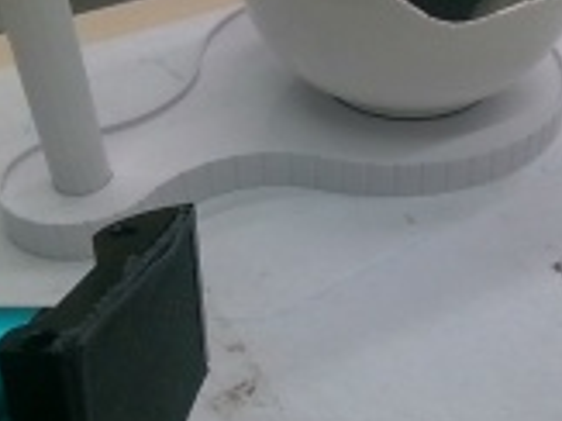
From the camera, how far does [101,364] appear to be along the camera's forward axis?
7.7cm

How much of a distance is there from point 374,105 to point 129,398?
0.719ft

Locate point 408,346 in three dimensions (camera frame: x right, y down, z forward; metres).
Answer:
(0.040, 0.043, 0.230)

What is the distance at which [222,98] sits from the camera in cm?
32.4

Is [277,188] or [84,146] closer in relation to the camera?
[84,146]

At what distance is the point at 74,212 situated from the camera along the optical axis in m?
0.268

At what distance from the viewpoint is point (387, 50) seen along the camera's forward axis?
0.257 m

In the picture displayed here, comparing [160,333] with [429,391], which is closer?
[160,333]

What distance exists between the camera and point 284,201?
0.944ft

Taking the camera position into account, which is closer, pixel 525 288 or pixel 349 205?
pixel 525 288

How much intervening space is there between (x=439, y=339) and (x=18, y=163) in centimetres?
16.7

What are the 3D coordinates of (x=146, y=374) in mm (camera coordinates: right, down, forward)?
(-15, 19, 87)

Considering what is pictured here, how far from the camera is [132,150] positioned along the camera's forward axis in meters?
0.296

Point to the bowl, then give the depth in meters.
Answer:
(401,22), 0.247 meters

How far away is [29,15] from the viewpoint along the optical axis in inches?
9.32

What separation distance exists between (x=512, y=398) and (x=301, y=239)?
96 mm

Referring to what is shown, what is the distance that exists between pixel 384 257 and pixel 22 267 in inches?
4.84

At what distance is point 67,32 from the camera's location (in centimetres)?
24.7
